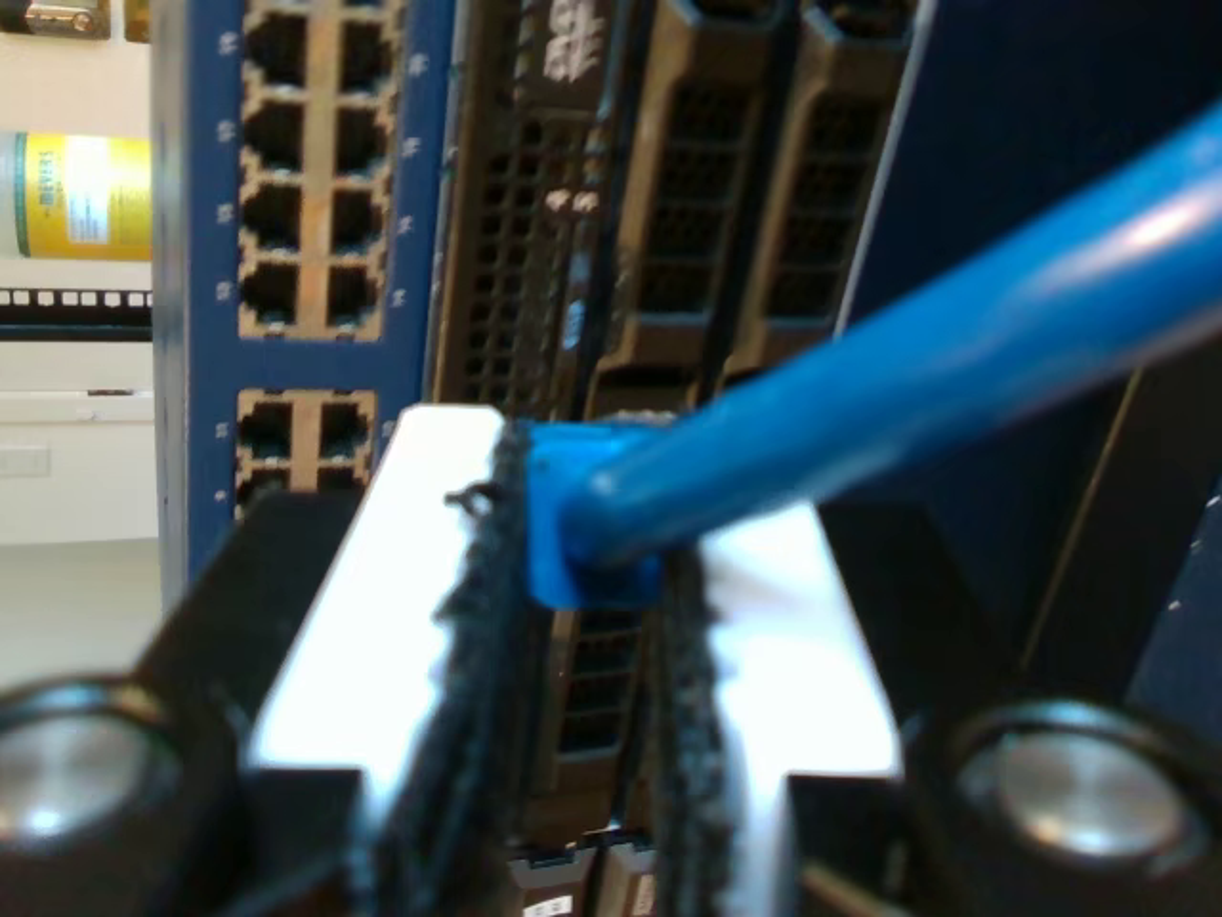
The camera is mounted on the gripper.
Prompt: Give the horizontal direction the yellow-labelled bottle has to move in to be centred in the image.
a) left
b) right
Response: b

Prompt: Could you work out how the black perforated vent grille located at [829, 195] must move to reach the yellow-labelled bottle located at [73, 191], in terms of the camera's left/right, up/down and forward/back?
a) left by 32.2 centimeters / up by 8.5 centimeters / forward by 38.0 centimeters
b) left by 32.2 centimeters / down by 8.5 centimeters / forward by 38.0 centimeters
c) right by 32.2 centimeters / down by 8.5 centimeters / forward by 38.0 centimeters
d) right by 32.2 centimeters / up by 8.5 centimeters / forward by 38.0 centimeters
Response: a

